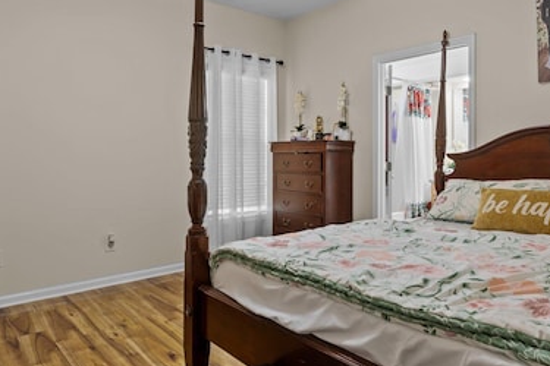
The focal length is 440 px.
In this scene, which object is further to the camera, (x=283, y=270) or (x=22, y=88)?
(x=22, y=88)

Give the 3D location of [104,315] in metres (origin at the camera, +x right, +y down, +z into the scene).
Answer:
(-1.13, 0.88, 3.17)

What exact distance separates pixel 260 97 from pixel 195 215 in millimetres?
2871

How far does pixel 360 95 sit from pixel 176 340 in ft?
8.52

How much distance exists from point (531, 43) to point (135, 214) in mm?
3418

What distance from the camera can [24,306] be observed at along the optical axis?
11.2 feet

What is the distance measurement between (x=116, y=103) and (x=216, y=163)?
105cm

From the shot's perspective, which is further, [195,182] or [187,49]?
[187,49]

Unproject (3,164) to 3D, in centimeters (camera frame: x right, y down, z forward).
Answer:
(-195, -15, 337)

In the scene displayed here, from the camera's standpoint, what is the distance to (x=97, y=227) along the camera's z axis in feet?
12.5

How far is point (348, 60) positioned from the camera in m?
4.14

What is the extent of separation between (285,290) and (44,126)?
276 cm

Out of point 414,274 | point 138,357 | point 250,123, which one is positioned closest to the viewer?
point 414,274

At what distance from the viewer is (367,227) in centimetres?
242

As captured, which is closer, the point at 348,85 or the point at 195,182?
the point at 195,182

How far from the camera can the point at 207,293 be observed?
1965 millimetres

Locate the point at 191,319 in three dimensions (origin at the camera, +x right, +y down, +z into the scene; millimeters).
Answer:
(-359, 598, 2035)

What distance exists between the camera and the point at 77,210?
12.1 ft

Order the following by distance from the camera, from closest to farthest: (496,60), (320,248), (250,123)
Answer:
(320,248) → (496,60) → (250,123)

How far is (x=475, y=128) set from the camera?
310 cm

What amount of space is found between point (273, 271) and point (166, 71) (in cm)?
295

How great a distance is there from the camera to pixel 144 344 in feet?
8.78

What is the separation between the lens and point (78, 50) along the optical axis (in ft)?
11.9
